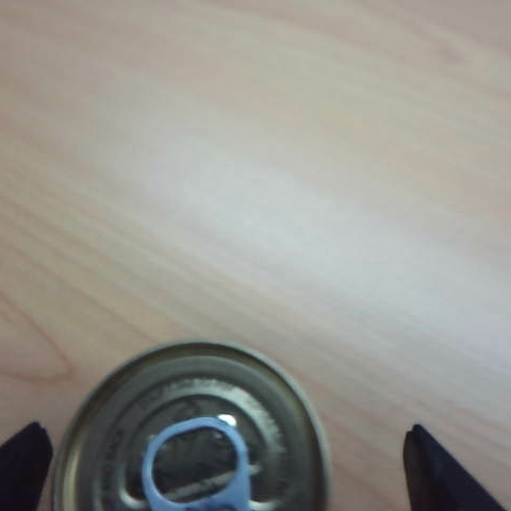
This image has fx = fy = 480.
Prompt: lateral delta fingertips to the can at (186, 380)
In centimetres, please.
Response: Left by 1.1 centimetres

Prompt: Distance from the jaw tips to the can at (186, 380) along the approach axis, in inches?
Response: 0.5 inches

